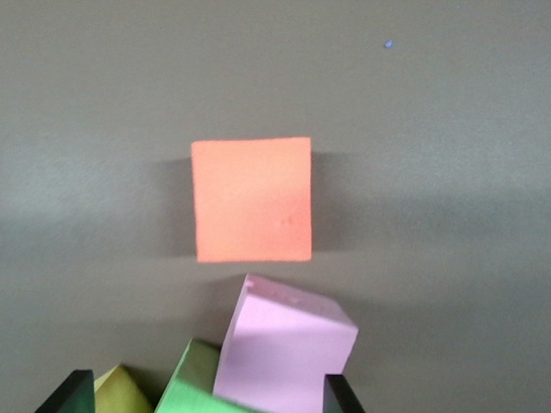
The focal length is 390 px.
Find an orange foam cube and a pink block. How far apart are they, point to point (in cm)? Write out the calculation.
Orange foam cube: at (252, 185), depth ≈ 20.0 cm
Pink block: at (289, 336), depth ≈ 20.6 cm
Difference across the image ≈ 8.1 cm
Depth difference = 20.6 − 20.0 = 0.6 cm
Straight-line distance = √(difference across the image² + depth difference²) = √(8.1² + 0.6²) = 8.1 cm
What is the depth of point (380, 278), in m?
0.260
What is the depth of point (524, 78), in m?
0.241
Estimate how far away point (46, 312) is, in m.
0.276
